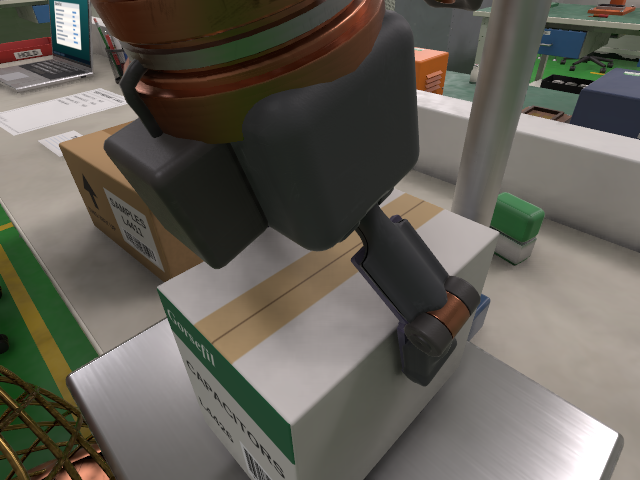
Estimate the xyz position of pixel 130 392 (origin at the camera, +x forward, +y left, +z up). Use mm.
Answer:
(275, 131, -105)

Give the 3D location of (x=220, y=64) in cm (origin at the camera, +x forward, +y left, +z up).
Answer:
(8.2, 2.0, 3.6)

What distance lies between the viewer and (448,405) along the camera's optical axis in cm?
26.1

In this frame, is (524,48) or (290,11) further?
(524,48)

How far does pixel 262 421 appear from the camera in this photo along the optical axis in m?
0.14

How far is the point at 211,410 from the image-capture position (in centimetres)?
20.4

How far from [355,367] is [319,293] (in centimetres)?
3.8

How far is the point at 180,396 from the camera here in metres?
0.27

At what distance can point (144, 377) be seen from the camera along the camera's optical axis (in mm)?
284

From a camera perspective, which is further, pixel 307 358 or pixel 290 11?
pixel 307 358

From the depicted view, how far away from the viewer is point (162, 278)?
476mm

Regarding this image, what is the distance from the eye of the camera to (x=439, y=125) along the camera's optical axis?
0.63 metres

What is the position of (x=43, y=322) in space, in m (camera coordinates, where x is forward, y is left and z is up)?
(1.443, 1.004, -0.300)

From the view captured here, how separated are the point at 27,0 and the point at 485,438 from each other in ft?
13.71

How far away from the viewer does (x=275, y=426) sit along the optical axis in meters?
0.13

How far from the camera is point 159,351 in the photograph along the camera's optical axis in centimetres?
30.2

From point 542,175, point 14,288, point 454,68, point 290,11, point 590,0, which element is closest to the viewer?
point 290,11

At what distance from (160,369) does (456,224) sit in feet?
0.75

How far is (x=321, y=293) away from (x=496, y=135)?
0.585 ft

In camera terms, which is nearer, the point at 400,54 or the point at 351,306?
the point at 400,54

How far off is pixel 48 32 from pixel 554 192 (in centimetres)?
475.1

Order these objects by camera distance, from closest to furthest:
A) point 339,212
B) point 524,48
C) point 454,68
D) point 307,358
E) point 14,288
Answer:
point 339,212 < point 307,358 < point 524,48 < point 14,288 < point 454,68

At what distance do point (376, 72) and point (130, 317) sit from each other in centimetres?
43.0
